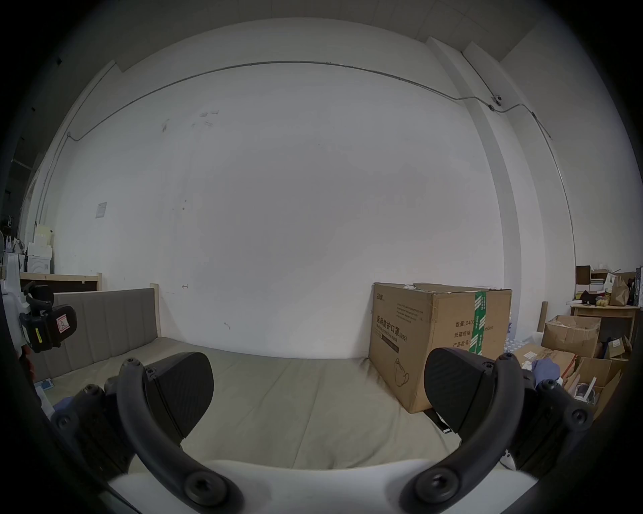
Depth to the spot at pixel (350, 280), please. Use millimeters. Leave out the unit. 1124
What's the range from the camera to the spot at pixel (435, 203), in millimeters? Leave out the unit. 1185
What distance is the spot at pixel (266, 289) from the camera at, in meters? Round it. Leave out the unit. 1.09
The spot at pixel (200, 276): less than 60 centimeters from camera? no
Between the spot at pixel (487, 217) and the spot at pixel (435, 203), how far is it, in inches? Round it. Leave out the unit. 24
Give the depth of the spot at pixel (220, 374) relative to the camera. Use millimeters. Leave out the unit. 732
